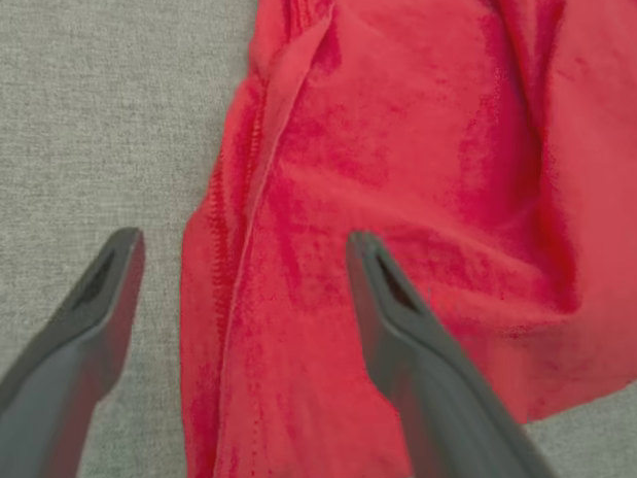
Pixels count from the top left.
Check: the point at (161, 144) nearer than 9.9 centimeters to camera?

No.

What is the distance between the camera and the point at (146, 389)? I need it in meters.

0.139

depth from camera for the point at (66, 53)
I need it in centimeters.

17.7

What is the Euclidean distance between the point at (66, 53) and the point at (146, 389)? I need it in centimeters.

13.1

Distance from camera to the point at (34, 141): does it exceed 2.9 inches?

Yes.

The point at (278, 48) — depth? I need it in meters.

0.207

